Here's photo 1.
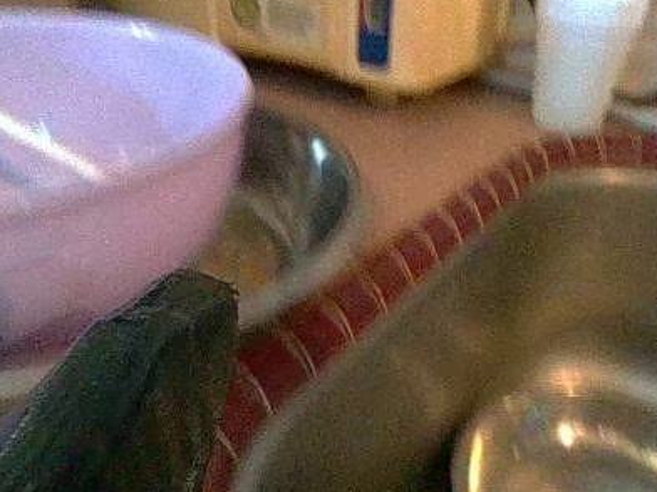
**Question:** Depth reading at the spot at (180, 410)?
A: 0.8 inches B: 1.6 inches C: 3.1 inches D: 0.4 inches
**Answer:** C: 3.1 inches

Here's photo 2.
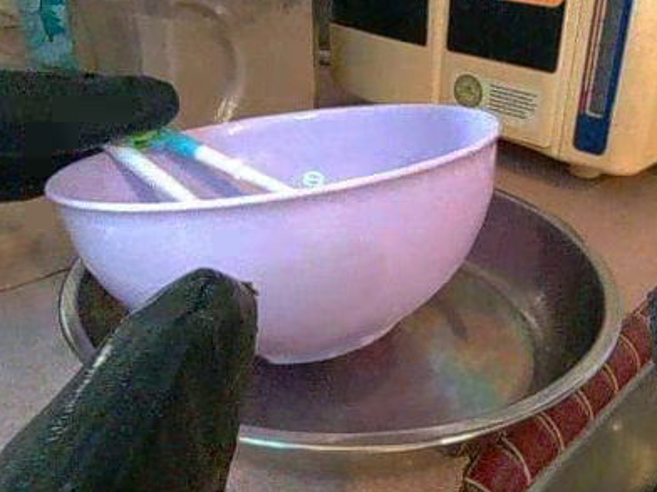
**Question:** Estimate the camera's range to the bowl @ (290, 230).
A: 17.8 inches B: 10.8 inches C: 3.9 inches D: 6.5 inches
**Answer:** D: 6.5 inches

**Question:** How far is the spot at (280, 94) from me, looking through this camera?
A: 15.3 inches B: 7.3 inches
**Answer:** A: 15.3 inches

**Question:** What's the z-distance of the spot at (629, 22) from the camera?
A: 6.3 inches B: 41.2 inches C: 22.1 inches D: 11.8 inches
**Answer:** D: 11.8 inches

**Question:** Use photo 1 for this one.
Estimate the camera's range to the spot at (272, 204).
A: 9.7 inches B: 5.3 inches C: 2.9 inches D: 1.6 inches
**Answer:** A: 9.7 inches

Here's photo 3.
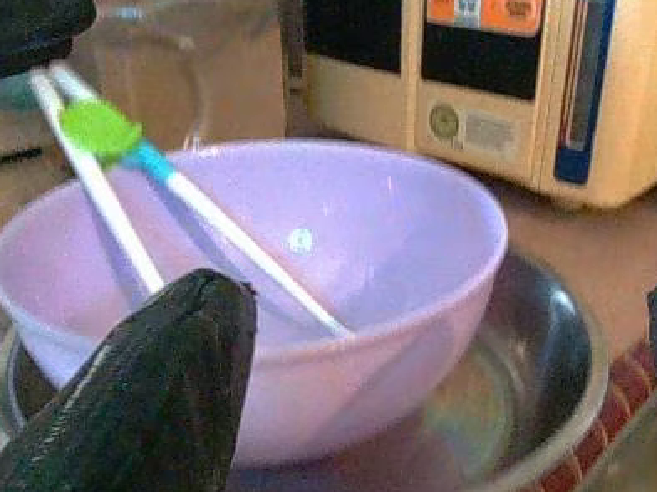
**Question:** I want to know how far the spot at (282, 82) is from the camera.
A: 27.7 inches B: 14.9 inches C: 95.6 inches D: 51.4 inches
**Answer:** B: 14.9 inches

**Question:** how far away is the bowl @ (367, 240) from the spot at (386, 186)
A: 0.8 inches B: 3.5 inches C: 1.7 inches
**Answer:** A: 0.8 inches

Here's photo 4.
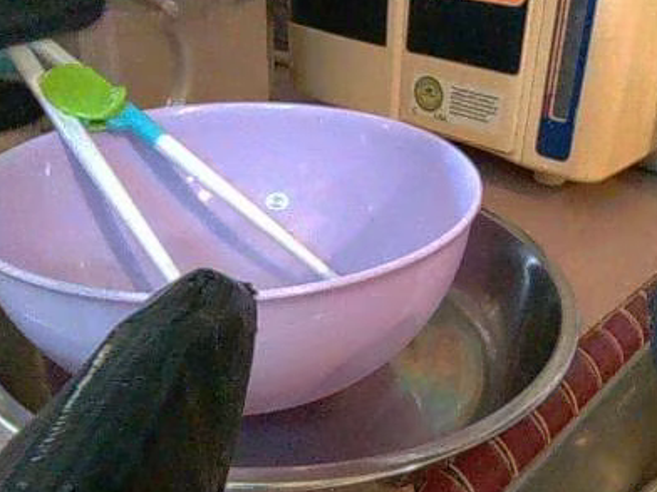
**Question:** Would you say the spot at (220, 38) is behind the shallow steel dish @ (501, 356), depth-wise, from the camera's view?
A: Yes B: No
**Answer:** A: Yes

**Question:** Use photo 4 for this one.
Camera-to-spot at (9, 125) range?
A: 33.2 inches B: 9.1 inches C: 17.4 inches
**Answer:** B: 9.1 inches

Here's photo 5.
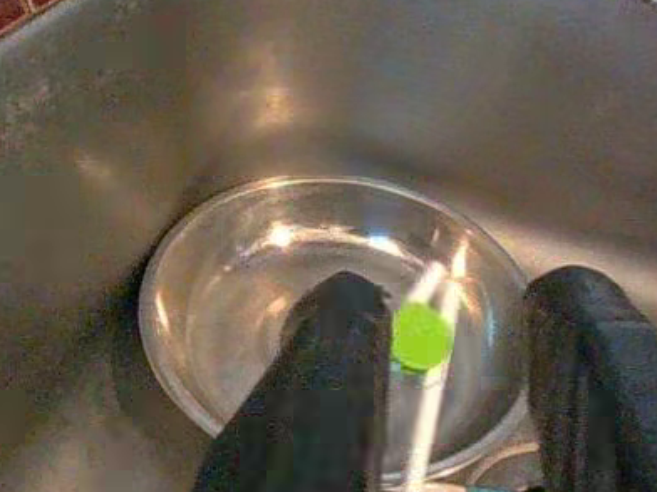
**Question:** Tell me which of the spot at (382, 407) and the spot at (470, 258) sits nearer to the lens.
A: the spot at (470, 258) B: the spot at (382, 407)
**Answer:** B: the spot at (382, 407)

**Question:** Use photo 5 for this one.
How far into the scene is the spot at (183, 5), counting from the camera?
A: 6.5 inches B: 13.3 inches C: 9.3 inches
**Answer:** C: 9.3 inches

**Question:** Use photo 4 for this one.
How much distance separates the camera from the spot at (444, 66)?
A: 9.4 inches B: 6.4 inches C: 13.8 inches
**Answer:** C: 13.8 inches

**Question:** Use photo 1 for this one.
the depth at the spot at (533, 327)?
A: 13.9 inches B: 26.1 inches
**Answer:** A: 13.9 inches

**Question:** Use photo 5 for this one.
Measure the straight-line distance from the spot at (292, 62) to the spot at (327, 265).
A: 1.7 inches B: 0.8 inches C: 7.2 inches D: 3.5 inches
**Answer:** D: 3.5 inches

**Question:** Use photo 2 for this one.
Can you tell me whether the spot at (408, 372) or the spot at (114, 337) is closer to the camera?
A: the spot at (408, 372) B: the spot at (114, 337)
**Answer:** B: the spot at (114, 337)

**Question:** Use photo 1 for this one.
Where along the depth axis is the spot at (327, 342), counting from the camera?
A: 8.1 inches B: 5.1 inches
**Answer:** A: 8.1 inches

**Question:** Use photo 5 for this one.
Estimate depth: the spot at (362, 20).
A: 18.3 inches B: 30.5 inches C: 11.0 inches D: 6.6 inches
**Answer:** C: 11.0 inches

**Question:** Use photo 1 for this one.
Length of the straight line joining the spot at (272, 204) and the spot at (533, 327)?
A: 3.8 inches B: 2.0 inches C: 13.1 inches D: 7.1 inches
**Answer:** D: 7.1 inches

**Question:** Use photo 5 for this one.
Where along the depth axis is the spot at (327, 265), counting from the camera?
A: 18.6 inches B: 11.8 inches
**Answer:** B: 11.8 inches

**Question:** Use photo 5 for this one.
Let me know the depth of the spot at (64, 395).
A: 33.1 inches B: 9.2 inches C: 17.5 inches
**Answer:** B: 9.2 inches

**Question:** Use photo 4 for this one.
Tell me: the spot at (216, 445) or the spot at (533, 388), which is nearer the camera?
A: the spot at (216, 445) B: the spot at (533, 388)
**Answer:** A: the spot at (216, 445)

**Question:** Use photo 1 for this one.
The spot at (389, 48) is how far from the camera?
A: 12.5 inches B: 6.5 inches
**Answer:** A: 12.5 inches

